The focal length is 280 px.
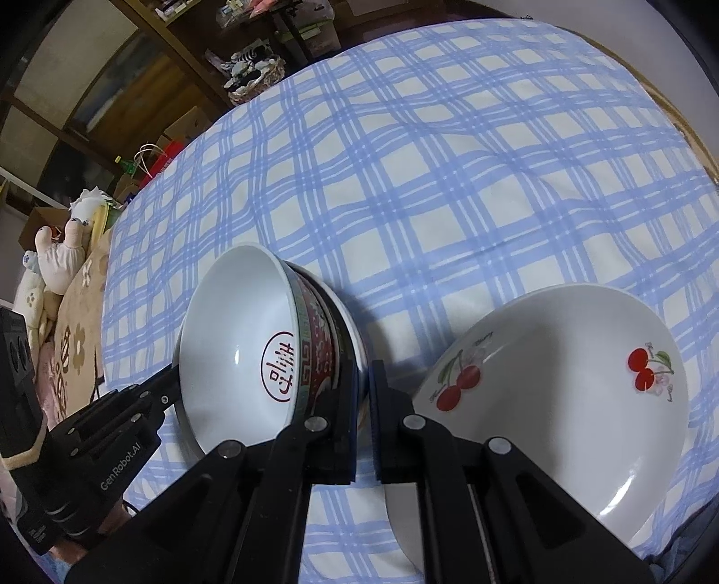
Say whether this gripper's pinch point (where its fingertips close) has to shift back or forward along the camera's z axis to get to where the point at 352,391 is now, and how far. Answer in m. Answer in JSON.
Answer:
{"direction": "back", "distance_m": 0.030}

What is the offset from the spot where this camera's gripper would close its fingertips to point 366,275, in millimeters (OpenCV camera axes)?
(4, -51, 46)

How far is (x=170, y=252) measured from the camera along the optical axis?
0.272 m

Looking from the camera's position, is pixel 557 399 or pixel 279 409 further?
pixel 279 409

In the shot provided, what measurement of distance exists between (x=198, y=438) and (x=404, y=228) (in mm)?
183

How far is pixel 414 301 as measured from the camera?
0.163 m

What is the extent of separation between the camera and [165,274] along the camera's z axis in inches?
10.45

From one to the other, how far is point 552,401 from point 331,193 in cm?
20.5

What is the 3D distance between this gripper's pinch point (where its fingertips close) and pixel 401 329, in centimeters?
4.5

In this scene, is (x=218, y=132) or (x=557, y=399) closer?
(x=557, y=399)

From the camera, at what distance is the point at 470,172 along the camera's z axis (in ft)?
0.534

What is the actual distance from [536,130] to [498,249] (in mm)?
119

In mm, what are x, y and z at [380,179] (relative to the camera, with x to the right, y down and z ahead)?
(16, -87, 190)

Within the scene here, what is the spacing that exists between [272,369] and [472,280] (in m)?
0.130

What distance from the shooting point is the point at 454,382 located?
12.5 cm

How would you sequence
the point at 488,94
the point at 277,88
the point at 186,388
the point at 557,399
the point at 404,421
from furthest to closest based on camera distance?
the point at 277,88, the point at 488,94, the point at 186,388, the point at 557,399, the point at 404,421

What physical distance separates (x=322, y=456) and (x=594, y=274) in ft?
0.562

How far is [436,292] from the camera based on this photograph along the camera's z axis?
15.9cm

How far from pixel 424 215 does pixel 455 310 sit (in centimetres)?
6.4

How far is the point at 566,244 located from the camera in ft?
0.434

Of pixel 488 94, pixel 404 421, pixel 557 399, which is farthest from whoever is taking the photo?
pixel 488 94

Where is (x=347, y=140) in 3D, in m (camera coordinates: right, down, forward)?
(-0.009, -0.134, 0.208)

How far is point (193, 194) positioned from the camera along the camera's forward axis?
0.282 m

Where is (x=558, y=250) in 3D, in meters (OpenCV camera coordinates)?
(0.121, -0.029, 0.135)

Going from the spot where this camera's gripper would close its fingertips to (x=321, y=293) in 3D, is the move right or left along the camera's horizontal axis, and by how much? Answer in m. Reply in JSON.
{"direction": "left", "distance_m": 0.019}

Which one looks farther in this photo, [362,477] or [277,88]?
[277,88]

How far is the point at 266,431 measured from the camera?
14.7cm
